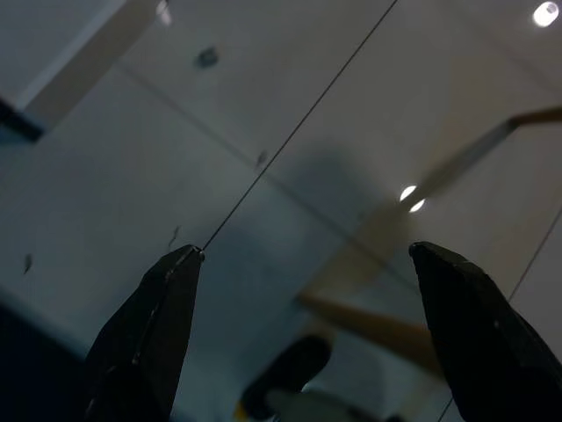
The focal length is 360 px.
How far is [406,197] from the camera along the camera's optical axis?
0.775 m

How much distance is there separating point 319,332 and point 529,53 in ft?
2.866

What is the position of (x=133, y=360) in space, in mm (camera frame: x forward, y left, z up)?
(66, 28, -28)

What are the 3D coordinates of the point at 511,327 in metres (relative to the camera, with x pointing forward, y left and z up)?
(0.073, -0.047, -0.024)

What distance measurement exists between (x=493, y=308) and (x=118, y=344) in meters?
0.078

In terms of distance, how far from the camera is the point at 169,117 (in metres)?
0.732

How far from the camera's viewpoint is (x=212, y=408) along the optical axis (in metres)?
0.654

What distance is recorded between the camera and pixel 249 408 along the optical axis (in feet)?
2.165

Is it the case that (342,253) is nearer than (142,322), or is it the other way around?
(142,322)

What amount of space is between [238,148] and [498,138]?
1.991 feet

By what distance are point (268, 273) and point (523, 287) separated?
555 millimetres

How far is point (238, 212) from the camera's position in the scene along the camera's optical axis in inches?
28.31

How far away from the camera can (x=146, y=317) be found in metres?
0.075

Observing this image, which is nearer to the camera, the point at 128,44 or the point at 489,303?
the point at 489,303

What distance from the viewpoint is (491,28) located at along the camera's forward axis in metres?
0.902

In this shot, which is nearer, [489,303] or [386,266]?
[489,303]

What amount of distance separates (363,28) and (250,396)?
0.830 metres

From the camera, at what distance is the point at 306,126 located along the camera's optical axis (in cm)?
76.5

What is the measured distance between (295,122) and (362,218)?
0.248 m

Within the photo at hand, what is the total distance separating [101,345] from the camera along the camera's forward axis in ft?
0.233

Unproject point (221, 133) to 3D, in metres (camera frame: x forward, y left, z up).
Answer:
(0.740, 0.129, 0.159)
